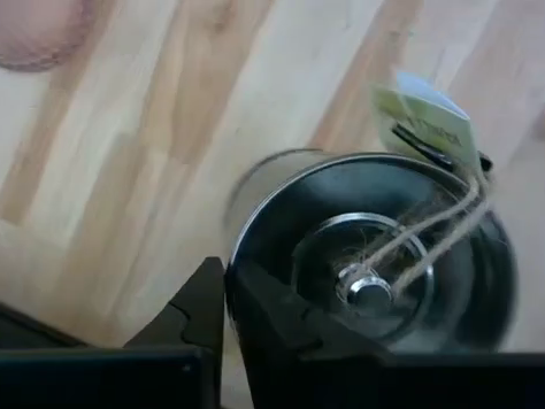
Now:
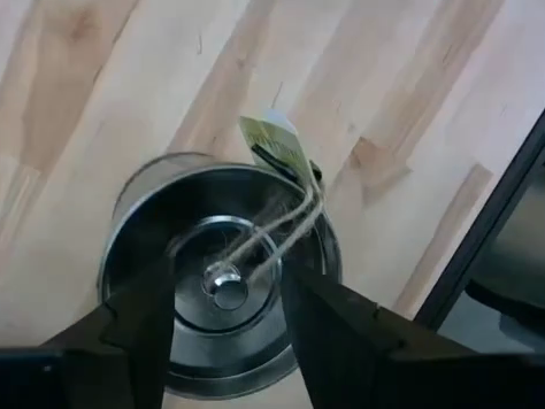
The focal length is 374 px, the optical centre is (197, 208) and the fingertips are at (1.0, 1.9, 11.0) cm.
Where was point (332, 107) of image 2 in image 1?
[510, 70]
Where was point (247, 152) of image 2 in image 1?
[387, 135]
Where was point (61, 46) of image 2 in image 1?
[205, 40]
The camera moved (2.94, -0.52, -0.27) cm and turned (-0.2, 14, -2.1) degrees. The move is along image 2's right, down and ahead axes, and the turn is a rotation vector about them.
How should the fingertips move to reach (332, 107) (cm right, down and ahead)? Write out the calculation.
In image 1: (510, 70)
Lens distortion: small
With the camera's turn undone = (510, 70) rotated by (0.2, -14, 2.1) degrees = (383, 97)
Shift in x = 383 - 332 = 51 px
Pixels from centre = 383 - 197 = 186 px
Depth = (focal length · move right - pixels from centre · move ahead) / shift = (374 · 2.94 - 186 · (-0.27)) / 51 = (1099.56 - (-50.22)) / 51 = 1149.78 / 51 = 22.5 cm
Right of the camera = (x - centre x) · depth / focal length = (332 - 197) · 22.5 / 374 = 8.1 cm
Down from the camera = (y - centre y) · depth / focal length = (107 - 208) · 22.5 / 374 = -6.1 cm
From the fingertips = (right, down, depth) - fingertips = (8.1, -6.1, 22.5) - (1.0, 1.9, 11.0) = (7.1, -8.0, 11.5) cm
Between the fingers? no
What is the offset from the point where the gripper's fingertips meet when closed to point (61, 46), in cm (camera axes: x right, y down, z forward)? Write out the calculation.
In image 1: (205, 40)
Lens distortion: small
With the camera's turn undone = (205, 40) rotated by (0.2, -14, 2.1) degrees = (119, 33)
Shift in x = 119 - 61 = 58 px
Pixels from centre = 119 - 197 = -78 px
Depth = (focal length · move right - pixels from centre · move ahead) / shift = (374 · 2.94 - (-78) · (-0.27)) / 58 = (1099.56 - 21.06) / 58 = 1078.5 / 58 = 18.6 cm
Right of the camera = (x - centre x) · depth / focal length = (61 - 197) · 18.6 / 374 = -6.8 cm
Down from the camera = (y - centre y) · depth / focal length = (46 - 208) · 18.6 / 374 = -8.1 cm
From the fingertips = (right, down, depth) - fingertips = (-6.8, -8.1, 18.6) - (1.0, 1.9, 11.0) = (-7.8, -10.0, 7.6) cm
Between the fingers? no
